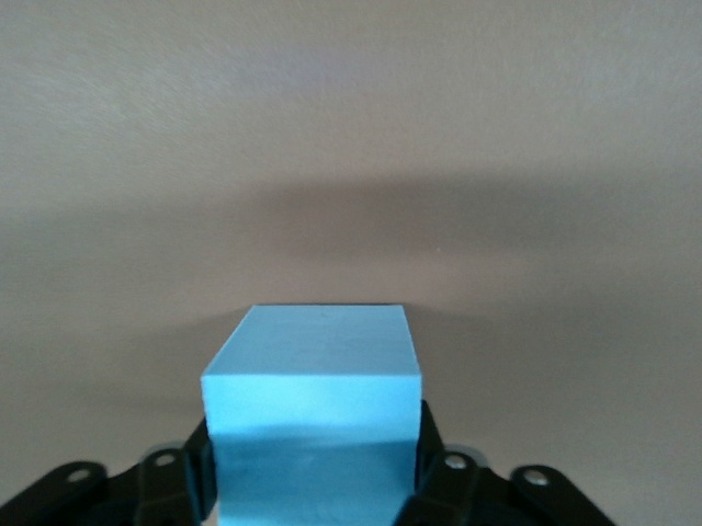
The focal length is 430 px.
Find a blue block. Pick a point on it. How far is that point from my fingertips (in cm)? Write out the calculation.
Where the fingertips would meet: at (325, 419), depth ≈ 16.4 cm
Blue block: at (313, 386), depth ≈ 11.9 cm
Forward = object depth - fingertip depth = 11.9 - 16.4 = -4.5 cm
Right of the fingertips ≈ -0.1 cm
Down from the fingertips ≈ -2.6 cm
Straight-line distance = √(forward² + right² + down²) = √((-4.5)² + (-0.1)² + (-2.6)²) = 5.2 cm
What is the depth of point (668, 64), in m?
0.154
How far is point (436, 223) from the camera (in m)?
0.165
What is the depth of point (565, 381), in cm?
18.6
